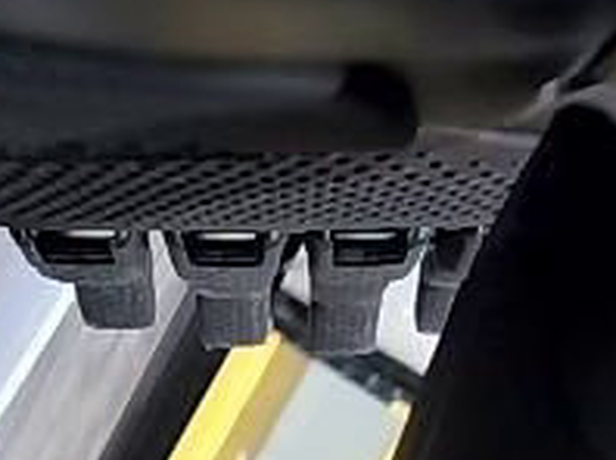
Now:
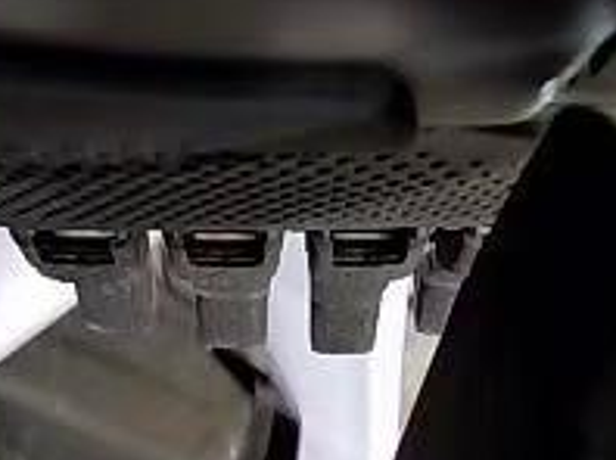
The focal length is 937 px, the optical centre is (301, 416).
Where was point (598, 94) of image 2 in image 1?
on the gripper
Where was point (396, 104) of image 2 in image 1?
on the gripper
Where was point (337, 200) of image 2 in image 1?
on the gripper
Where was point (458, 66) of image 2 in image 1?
on the gripper
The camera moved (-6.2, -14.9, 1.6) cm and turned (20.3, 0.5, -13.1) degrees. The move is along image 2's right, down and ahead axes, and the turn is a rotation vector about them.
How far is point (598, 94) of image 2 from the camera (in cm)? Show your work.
Same point in image 1: it moves with the camera, so can't triangulate
Depth by eye ≈ 5.8 cm
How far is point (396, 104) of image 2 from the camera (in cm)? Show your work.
Same point in image 1: it moves with the camera, so can't triangulate
Depth by eye ≈ 5.9 cm
